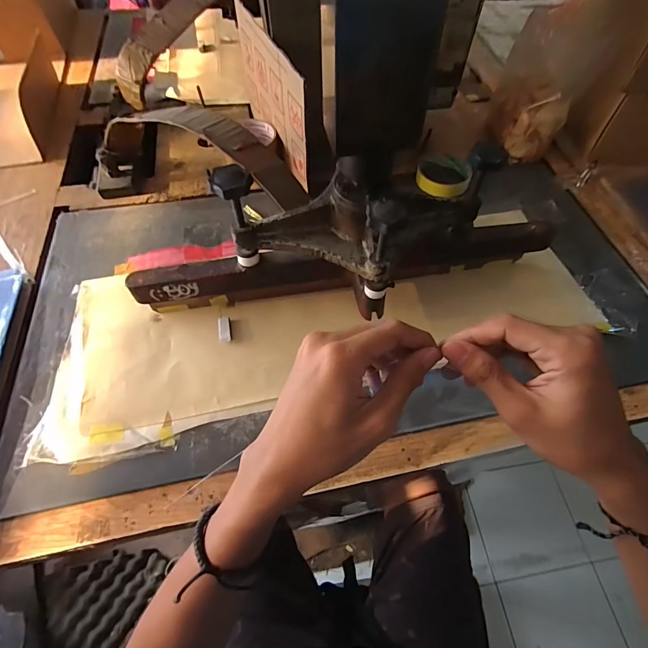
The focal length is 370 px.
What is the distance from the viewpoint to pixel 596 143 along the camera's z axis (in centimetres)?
58.3

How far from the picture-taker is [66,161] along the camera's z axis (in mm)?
636

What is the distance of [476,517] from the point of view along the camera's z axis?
1.084m

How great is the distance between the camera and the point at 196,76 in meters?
0.787

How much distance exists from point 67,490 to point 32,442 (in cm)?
6.1

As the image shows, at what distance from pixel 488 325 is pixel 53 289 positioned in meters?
0.496

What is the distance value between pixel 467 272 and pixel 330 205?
217 millimetres

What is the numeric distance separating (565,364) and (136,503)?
1.171 feet

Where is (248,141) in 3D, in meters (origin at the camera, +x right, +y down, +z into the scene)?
(-0.083, -0.205, 0.443)

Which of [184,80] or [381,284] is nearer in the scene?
[381,284]

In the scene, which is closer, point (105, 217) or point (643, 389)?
point (643, 389)

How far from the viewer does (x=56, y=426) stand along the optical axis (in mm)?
373

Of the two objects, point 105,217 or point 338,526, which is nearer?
point 105,217

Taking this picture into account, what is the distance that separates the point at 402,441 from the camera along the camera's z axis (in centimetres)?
36.1

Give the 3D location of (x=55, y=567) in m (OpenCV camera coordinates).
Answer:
(-0.728, 0.672, 1.054)

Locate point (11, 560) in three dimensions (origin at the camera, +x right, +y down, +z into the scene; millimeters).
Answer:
(-254, 195, 318)

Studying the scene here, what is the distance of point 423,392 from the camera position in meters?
0.384

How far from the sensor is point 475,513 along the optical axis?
1090 millimetres

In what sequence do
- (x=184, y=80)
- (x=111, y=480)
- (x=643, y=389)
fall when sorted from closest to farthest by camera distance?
(x=111, y=480) < (x=643, y=389) < (x=184, y=80)

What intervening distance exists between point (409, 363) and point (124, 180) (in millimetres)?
532

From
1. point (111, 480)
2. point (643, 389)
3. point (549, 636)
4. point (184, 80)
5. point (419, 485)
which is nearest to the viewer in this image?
point (111, 480)

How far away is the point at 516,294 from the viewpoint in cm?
44.4

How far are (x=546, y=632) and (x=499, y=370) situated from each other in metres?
1.148
